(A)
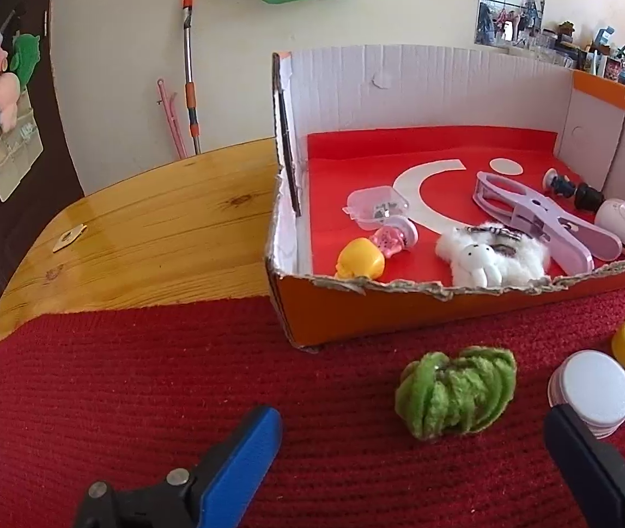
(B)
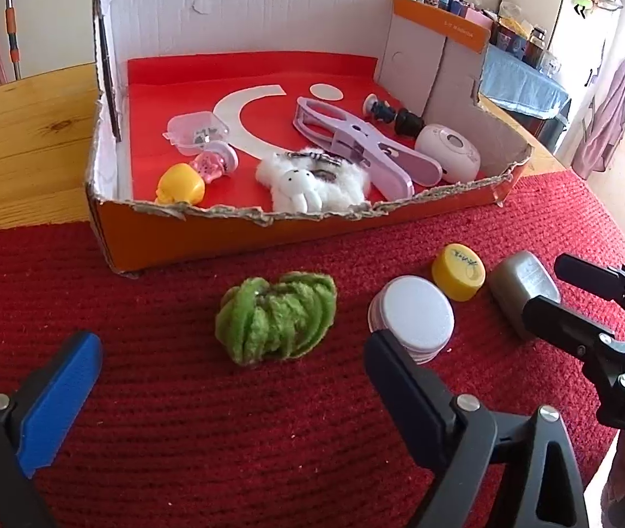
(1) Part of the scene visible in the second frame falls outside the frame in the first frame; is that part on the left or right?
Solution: Right
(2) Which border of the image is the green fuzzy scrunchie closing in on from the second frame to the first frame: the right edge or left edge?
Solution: Right edge
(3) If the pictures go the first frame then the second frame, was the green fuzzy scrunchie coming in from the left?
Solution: No
